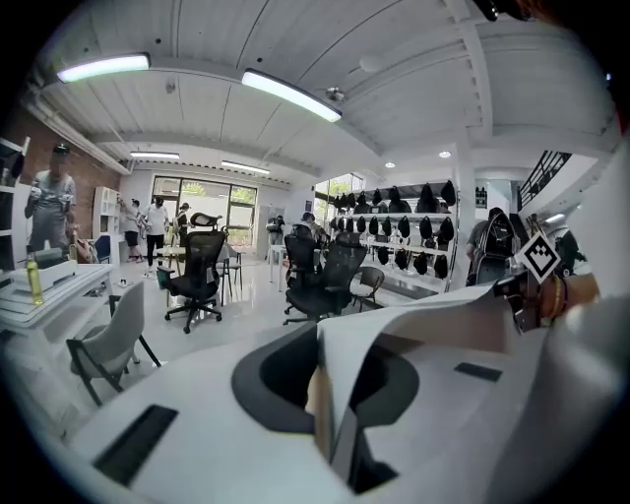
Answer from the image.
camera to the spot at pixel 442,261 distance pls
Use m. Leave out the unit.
1.34
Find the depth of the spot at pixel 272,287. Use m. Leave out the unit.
2.65
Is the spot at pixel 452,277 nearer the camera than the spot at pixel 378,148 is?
yes
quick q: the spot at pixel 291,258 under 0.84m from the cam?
no
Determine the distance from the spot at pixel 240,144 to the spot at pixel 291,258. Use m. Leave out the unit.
2.81
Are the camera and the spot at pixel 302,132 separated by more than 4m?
no
